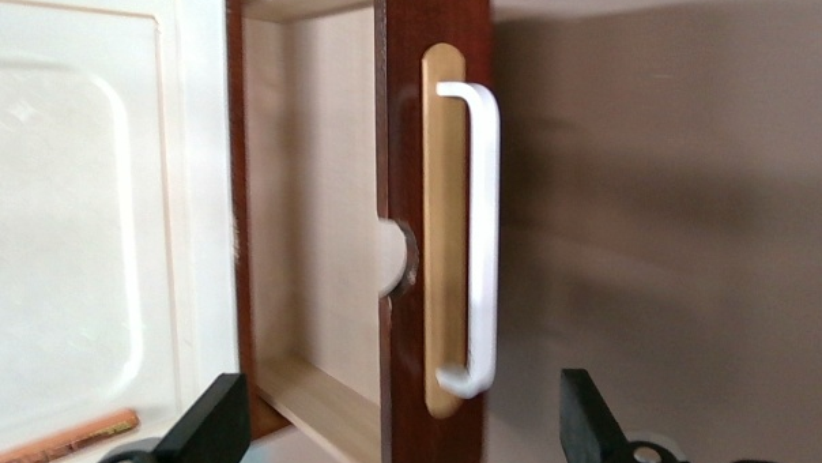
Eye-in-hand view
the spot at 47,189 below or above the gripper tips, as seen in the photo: Above
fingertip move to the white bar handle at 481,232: Right by 1.4 inches / up by 0.3 inches / forward by 4.6 inches
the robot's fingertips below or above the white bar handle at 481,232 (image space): Below
